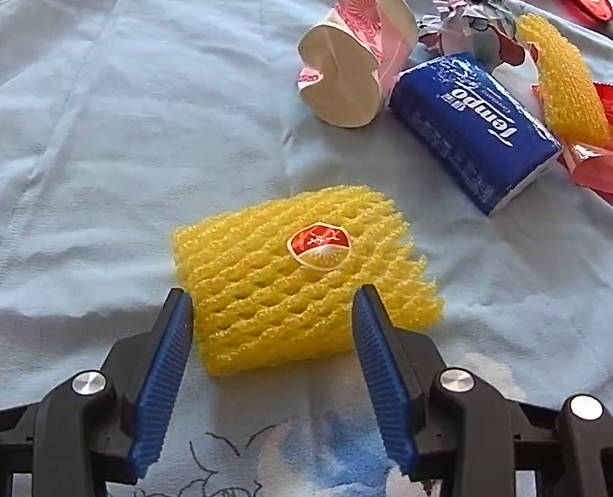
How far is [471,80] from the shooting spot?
0.20 metres

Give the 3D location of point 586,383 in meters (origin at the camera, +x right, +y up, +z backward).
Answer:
(0.117, -0.060, -0.155)

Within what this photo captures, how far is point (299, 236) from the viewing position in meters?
0.14

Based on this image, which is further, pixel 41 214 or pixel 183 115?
pixel 183 115

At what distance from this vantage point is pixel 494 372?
152mm

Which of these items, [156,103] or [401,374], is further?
[156,103]

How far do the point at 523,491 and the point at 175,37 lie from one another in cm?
26.3

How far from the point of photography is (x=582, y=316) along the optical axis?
17.2 centimetres

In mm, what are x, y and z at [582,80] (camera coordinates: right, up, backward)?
(167, 93, -216)

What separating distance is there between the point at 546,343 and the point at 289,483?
114mm

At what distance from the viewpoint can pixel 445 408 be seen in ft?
0.26

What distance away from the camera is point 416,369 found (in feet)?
0.29

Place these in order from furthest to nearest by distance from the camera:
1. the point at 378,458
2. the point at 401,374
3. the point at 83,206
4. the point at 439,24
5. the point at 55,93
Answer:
1. the point at 439,24
2. the point at 55,93
3. the point at 83,206
4. the point at 378,458
5. the point at 401,374

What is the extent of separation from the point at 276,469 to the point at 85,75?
18.9 cm

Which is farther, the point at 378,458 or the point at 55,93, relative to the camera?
the point at 55,93

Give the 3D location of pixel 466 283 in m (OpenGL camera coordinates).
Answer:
(0.063, -0.015, -0.170)

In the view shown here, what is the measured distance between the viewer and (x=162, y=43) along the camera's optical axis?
0.685 feet

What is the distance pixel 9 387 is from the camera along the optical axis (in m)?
0.11

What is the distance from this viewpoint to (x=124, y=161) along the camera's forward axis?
0.549 feet

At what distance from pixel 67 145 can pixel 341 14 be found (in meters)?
0.13

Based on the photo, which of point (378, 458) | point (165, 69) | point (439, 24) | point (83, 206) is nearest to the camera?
point (378, 458)

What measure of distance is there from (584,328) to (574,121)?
4.31 inches

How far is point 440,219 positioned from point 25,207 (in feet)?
0.55
